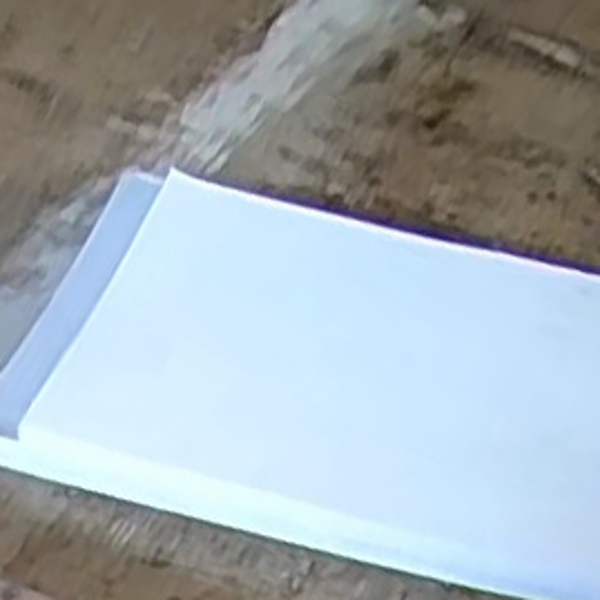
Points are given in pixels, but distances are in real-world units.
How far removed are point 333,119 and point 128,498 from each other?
12.64 inches

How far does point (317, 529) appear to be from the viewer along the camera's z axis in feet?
1.795

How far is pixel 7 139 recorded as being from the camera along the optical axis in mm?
791

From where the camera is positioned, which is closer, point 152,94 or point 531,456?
point 531,456

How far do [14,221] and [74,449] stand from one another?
0.210 metres

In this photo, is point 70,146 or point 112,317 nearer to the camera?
point 112,317

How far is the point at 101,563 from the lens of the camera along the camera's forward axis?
0.555 meters

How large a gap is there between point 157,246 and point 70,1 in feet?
0.967

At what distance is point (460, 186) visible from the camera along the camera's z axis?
778 millimetres

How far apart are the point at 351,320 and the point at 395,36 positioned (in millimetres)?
304

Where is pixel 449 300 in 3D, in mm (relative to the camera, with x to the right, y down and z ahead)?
(71, 0, 653)

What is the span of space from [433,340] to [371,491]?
0.350ft

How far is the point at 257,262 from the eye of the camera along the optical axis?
65.8cm

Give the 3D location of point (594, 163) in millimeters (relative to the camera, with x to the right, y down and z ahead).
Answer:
(170, -77, 798)

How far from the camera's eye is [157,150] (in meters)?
0.783

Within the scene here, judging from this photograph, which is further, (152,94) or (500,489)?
(152,94)

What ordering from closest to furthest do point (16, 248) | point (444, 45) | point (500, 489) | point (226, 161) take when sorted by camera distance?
point (500, 489), point (16, 248), point (226, 161), point (444, 45)

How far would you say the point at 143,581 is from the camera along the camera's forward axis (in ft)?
1.803

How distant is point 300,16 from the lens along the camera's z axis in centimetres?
90.7

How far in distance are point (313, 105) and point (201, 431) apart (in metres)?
0.318

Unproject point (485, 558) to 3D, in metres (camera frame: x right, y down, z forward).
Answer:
(0.073, 0.102, 0.530)

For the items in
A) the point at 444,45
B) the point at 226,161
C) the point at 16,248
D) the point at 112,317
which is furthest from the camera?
the point at 444,45

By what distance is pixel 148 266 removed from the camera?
0.641m
